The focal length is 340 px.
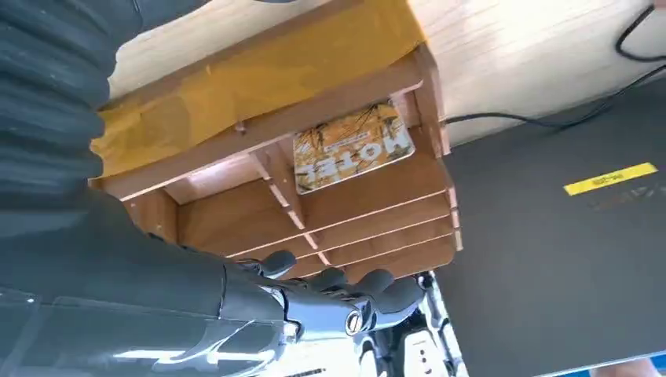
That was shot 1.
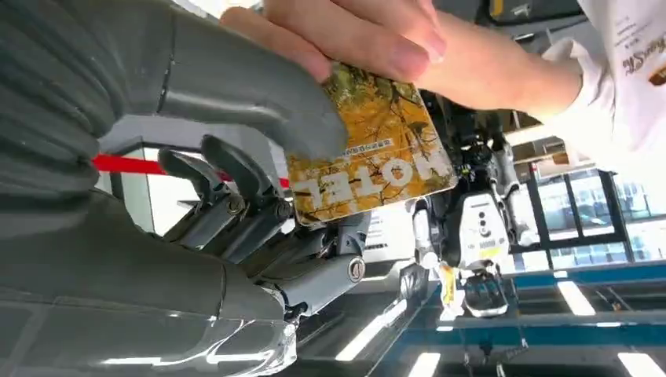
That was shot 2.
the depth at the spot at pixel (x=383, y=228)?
~283.8 inches.
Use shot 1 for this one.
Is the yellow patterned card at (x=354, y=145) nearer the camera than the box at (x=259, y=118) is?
Yep.
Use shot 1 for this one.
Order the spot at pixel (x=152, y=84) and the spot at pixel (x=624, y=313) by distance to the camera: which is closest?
The spot at pixel (x=152, y=84).
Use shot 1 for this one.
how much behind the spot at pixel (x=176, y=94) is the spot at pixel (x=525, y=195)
~5.1 inches.
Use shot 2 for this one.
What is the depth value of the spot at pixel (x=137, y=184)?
~126.4 inches.
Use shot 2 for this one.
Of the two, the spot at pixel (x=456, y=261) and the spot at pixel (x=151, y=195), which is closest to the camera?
The spot at pixel (x=456, y=261).
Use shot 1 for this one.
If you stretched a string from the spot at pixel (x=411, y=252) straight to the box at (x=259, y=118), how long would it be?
~6.7 inches.
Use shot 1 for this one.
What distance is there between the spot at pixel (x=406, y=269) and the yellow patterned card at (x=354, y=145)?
~6.2 inches.
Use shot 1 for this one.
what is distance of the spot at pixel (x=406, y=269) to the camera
~11.1 inches.
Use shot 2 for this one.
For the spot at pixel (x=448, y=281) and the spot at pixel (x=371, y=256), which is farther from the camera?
The spot at pixel (x=371, y=256).
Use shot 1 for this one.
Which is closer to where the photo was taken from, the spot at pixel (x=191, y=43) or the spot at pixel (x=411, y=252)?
The spot at pixel (x=191, y=43).
